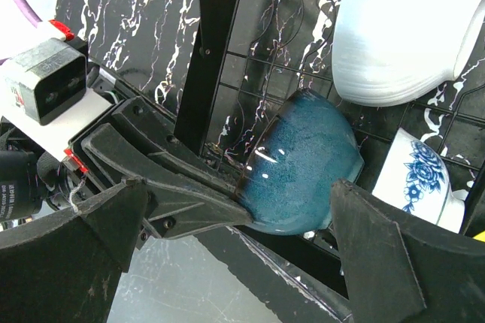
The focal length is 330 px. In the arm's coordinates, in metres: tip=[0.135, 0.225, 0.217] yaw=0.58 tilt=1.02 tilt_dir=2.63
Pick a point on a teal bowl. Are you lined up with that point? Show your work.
Teal bowl: at (304, 155)
Going straight down, the gripper lands at: (313, 171)
Error right in the image ≈ -0.004 m
Error up in the image ≈ 0.010 m
Image right, in the arm's axes = (cos(yaw), sin(yaw)) = (cos(0.58), sin(0.58)) = (0.836, 0.548)
Image up, in the arm's axes = (-sin(yaw), cos(yaw)) = (-0.548, 0.836)
Move = error right × image right + error up × image up = -0.004 × (0.836, 0.548) + 0.010 × (-0.548, 0.836) = (-0.009, 0.006) m
New position = tip + move = (0.135, 0.225) + (-0.009, 0.006) = (0.126, 0.231) m
Length of the move = √((-0.009)² + 0.006²) = 0.011 m
Lined up (within 0.02 m)? 0.011 < 0.02, so yes
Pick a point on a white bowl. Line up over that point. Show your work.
White bowl: at (410, 16)
Going straight down, the gripper lands at: (313, 171)
Error right in the image ≈ 0.059 m
Error up in the image ≈ 0.090 m
Image right, in the arm's axes = (cos(yaw), sin(yaw)) = (cos(0.58), sin(0.58)) = (0.836, 0.548)
Image up, in the arm's axes = (-sin(yaw), cos(yaw)) = (-0.548, 0.836)
Move = error right × image right + error up × image up = 0.059 × (0.836, 0.548) + 0.090 × (-0.548, 0.836) = (0.000, 0.108) m
New position = tip + move = (0.135, 0.225) + (0.000, 0.108) = (0.135, 0.333) m
Length of the move = √(0.000² + 0.108²) = 0.108 m
Already lined up (within 0.02 m)? 0.108 ≥ 0.02, so no
